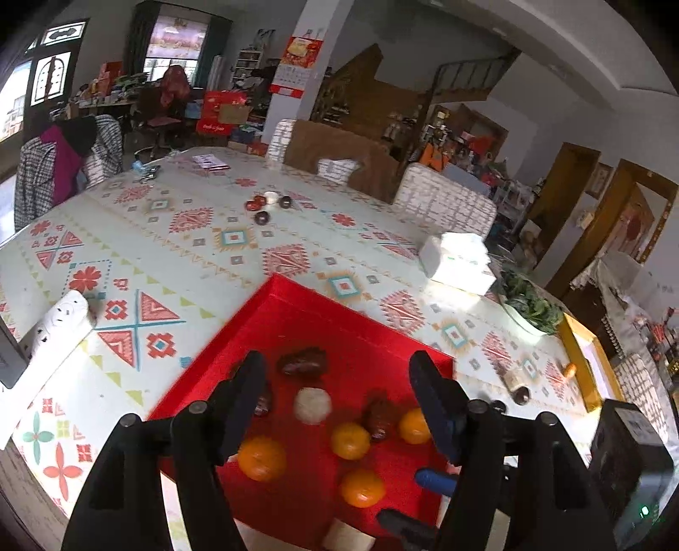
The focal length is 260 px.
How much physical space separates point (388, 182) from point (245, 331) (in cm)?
80.3

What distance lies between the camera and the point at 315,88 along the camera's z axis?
6.781 ft

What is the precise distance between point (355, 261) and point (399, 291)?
0.283 ft

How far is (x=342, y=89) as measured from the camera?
9.921 ft

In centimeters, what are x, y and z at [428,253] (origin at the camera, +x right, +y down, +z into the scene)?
(17.3, -6.2, 47.9)

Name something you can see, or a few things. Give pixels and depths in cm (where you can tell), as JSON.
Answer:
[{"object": "pale fruit", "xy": [313, 405], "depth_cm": 20.1}, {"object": "tissue box", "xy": [458, 263], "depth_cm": 43.5}, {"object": "red tray", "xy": [365, 335], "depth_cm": 29.2}, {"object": "white power strip", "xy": [51, 335]}]

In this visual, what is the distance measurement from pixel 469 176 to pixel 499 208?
1328mm

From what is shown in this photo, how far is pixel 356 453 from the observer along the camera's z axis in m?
0.175

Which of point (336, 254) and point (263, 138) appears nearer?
point (336, 254)

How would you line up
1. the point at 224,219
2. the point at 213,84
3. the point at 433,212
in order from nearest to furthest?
the point at 224,219 → the point at 433,212 → the point at 213,84

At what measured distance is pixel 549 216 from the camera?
259.7cm

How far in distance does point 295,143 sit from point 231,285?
73.9 centimetres

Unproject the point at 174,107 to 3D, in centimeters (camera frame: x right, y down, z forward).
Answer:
(-204.6, -222.4, 218.9)

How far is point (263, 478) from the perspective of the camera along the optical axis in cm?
14.0

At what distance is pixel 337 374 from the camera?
254 mm

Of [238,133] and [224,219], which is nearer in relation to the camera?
[224,219]

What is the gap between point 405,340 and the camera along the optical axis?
10.97 inches

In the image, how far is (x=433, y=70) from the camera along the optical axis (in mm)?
3038
